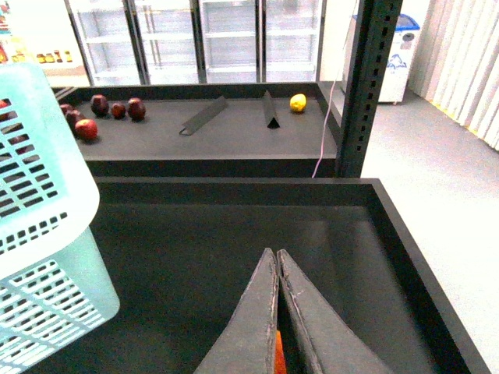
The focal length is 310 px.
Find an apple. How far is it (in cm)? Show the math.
Position in the image: (86, 128)
Edges: (75, 129), (97, 129)
Size in the image = 97 - 75 = 22 px
Actual size ~ 7.6 cm
Distance = focal length * actual size / size in the image = 310 * 7.6 / 22 = 107.1 cm
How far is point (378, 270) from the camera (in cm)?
61.9
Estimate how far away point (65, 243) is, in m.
0.183
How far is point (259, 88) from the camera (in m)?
1.474
